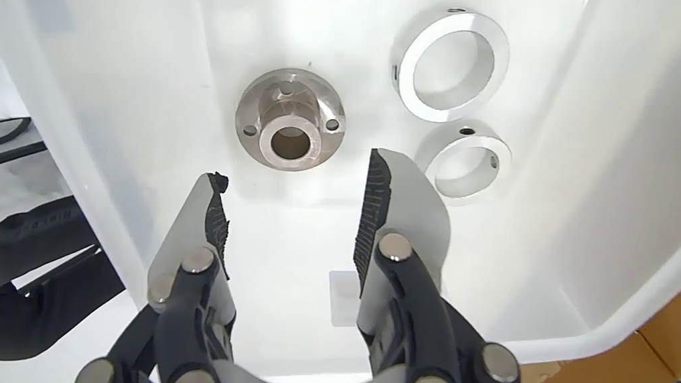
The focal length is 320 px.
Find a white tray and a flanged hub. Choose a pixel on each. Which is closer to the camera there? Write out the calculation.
White tray: pixel (643, 238), depth ≈ 17.2 cm
Flanged hub: pixel (289, 120), depth ≈ 14.9 cm
Comparison: 14.9 < 17.2
Closer: flanged hub
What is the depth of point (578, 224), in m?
0.223
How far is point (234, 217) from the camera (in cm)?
21.5
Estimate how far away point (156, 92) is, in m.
0.159
